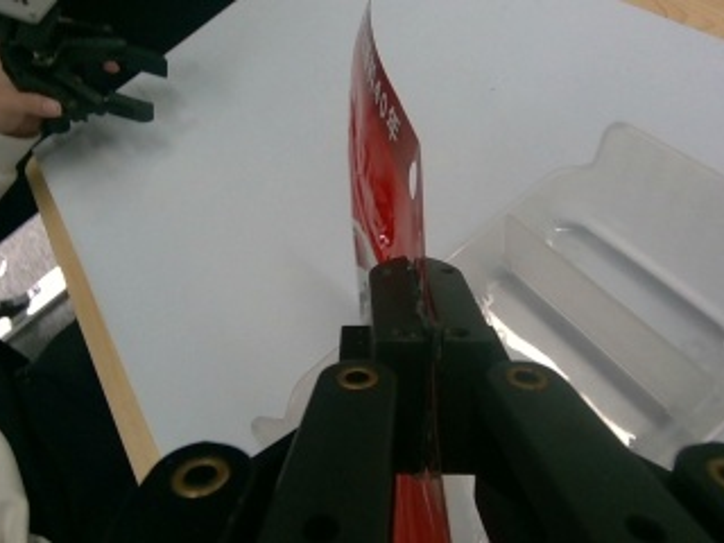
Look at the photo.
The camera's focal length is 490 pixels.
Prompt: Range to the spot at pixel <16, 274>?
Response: Maybe 1.489 m.

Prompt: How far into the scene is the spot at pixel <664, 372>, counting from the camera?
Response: Estimated at 0.274 m.

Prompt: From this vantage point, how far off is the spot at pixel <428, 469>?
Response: 0.082 m, roughly.

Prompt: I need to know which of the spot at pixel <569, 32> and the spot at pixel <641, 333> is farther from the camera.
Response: The spot at pixel <569, 32> is more distant.

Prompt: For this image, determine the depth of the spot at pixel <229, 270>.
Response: It's 0.403 m away.

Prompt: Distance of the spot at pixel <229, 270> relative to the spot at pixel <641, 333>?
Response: Close to 0.298 m.

